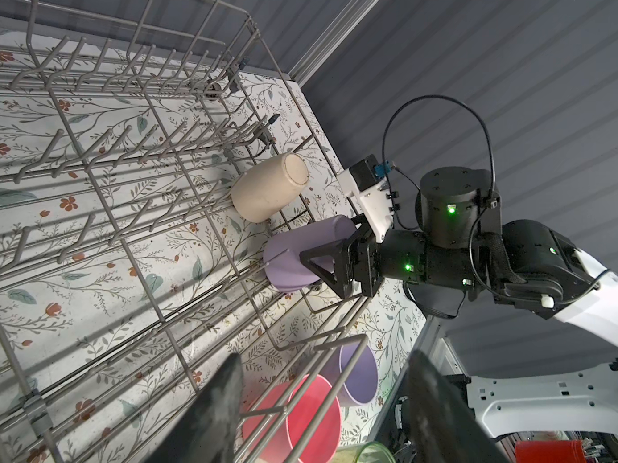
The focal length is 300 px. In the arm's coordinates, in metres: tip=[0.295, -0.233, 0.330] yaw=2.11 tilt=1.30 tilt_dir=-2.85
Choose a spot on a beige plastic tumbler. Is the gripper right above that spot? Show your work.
Beige plastic tumbler: at (269, 184)
Going straight down, the gripper lands at: (90, 451)
Error right in the image ≈ 0.073 m
Error up in the image ≈ 0.266 m
Image right, in the arm's axes = (cos(yaw), sin(yaw)) = (cos(2.11), sin(2.11)) = (-0.513, 0.858)
Image up, in the arm's axes = (-sin(yaw), cos(yaw)) = (-0.858, -0.513)
Move = error right × image right + error up × image up = 0.073 × (-0.513, 0.858) + 0.266 × (-0.858, -0.513) = (-0.266, -0.074) m
Target = tip + move = (0.295, -0.233) + (-0.266, -0.074) = (0.029, -0.307) m
Distance to move = √((-0.266)² + (-0.074)²) = 0.276 m
Lined up (within 0.02 m)? 0.276 ≥ 0.02, so no
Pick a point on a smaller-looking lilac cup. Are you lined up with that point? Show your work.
Smaller-looking lilac cup: at (358, 391)
Going straight down, the gripper lands at: (90, 451)
Error right in the image ≈ 0.268 m
Error up in the image ≈ 0.063 m
Image right, in the arm's axes = (cos(yaw), sin(yaw)) = (cos(2.11), sin(2.11)) = (-0.513, 0.858)
Image up, in the arm's axes = (-sin(yaw), cos(yaw)) = (-0.858, -0.513)
Move = error right × image right + error up × image up = 0.268 × (-0.513, 0.858) + 0.063 × (-0.858, -0.513) = (-0.192, 0.198) m
Target = tip + move = (0.295, -0.233) + (-0.192, 0.198) = (0.103, -0.035) m
Distance to move = √((-0.192)² + 0.198²) = 0.276 m
Lined up (within 0.02 m)? 0.276 ≥ 0.02, so no
